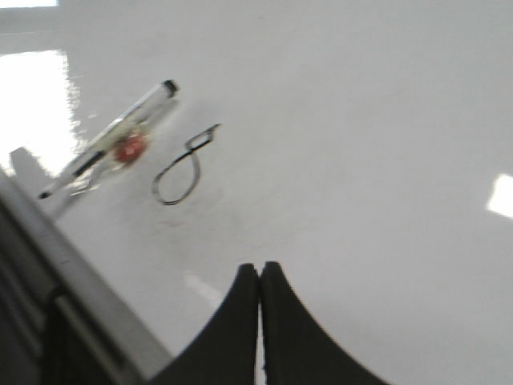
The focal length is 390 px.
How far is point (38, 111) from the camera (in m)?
0.457
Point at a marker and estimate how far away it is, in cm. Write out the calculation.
Pixel: (139, 112)
Edges: (38, 197), (174, 83)
Span in pixels = √((174 - 38)² + (197 - 83)²) = 177 px
Physical span ≈ 15.1 cm
Depth = focal length · physical span / span in pixels = 390 · 15.1 / 177 = 33.3 cm
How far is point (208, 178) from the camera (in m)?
0.291
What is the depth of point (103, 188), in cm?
33.5
